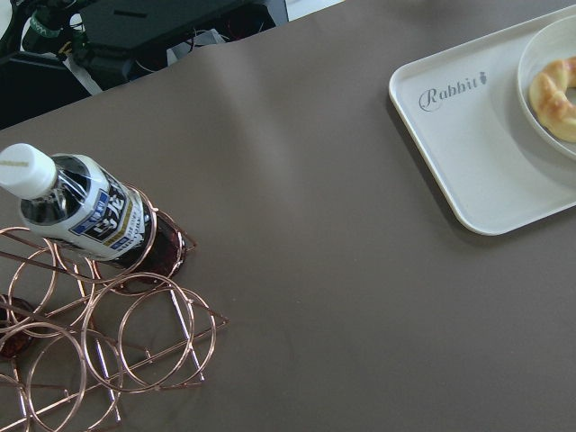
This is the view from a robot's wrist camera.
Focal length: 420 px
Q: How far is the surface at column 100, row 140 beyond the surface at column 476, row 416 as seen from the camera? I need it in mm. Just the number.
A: 137
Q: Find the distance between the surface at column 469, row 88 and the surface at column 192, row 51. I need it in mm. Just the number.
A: 343
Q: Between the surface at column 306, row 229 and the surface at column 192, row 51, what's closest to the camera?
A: surface at column 306, row 229
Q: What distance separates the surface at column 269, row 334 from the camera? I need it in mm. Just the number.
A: 409
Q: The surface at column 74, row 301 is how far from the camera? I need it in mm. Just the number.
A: 440
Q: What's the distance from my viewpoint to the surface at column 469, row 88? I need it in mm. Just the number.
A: 480
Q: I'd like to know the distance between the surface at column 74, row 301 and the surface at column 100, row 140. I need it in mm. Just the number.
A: 192
